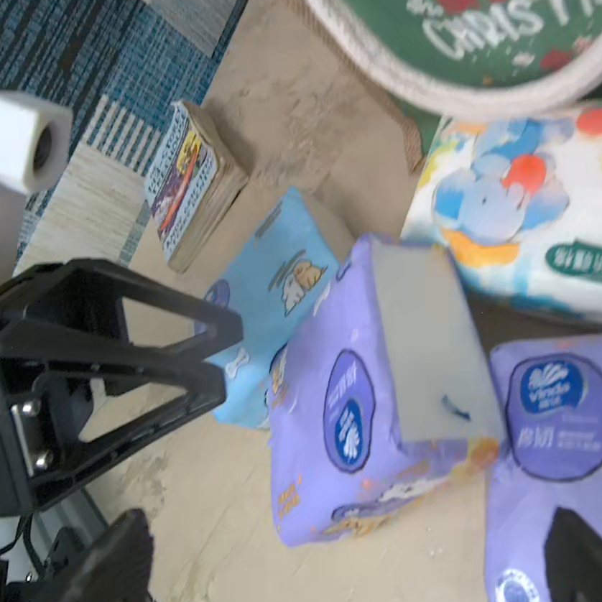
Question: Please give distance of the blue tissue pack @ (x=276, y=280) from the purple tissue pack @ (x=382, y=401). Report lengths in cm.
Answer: 16.0

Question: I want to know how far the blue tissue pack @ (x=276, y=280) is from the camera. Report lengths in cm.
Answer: 32.5

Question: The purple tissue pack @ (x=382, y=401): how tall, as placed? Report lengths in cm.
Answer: 10.3

